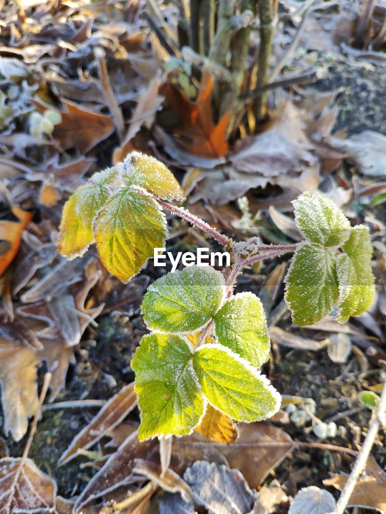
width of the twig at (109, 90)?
about 0.007 m

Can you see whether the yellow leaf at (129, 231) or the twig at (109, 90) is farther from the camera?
the twig

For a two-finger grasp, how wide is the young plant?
about 0.129 m

